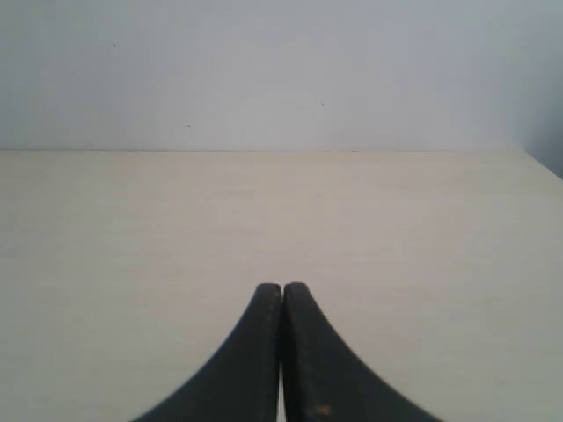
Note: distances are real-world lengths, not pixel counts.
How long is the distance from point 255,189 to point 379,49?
0.256 metres

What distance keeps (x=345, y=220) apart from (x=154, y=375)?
275mm

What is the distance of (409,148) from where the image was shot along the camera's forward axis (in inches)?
26.83

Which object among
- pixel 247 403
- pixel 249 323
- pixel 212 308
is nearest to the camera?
pixel 247 403

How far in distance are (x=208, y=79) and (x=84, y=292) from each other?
1.119ft

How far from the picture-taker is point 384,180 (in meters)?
0.606

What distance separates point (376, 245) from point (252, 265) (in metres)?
0.136

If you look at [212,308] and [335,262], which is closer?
[212,308]

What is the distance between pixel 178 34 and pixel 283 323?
557mm

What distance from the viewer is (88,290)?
0.402 metres

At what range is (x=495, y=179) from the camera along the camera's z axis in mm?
610

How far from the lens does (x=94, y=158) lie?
65.2cm

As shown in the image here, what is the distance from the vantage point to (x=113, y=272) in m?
0.424

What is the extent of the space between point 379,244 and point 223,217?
0.183 metres

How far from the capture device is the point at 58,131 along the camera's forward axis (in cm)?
65.6

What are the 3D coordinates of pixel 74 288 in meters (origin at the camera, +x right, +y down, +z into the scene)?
(-0.190, 0.088, 0.404)

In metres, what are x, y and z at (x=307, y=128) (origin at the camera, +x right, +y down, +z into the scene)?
(0.041, -0.099, 0.660)

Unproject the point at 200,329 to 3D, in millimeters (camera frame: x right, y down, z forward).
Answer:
(-67, 113, 363)

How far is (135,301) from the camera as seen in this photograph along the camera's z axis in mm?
389

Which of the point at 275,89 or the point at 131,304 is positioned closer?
the point at 131,304

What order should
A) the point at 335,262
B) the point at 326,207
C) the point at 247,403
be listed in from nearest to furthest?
1. the point at 247,403
2. the point at 335,262
3. the point at 326,207

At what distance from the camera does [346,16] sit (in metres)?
0.571
